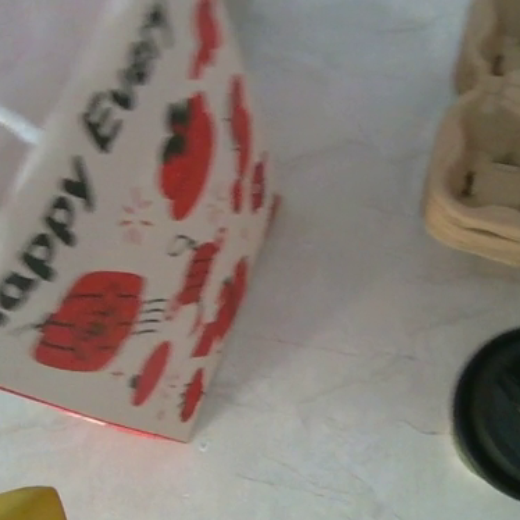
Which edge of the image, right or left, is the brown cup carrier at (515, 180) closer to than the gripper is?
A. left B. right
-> B. right
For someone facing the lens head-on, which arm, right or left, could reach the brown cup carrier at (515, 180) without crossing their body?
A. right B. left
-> B. left
